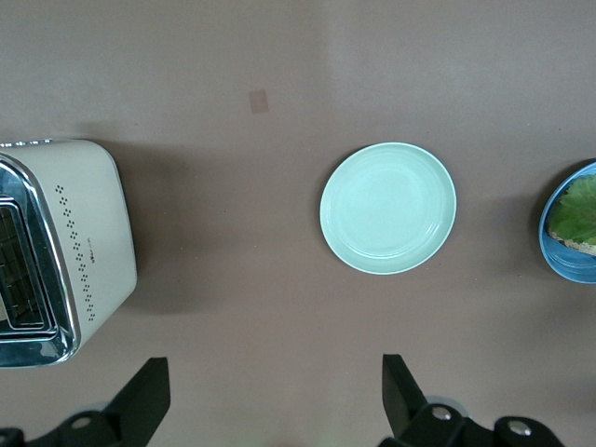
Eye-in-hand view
width across the plate @ [387, 200] - 7.8 in
the toaster depth (from camera) - 15.4 in
the plate @ [387, 200] depth from viewpoint - 21.2 in
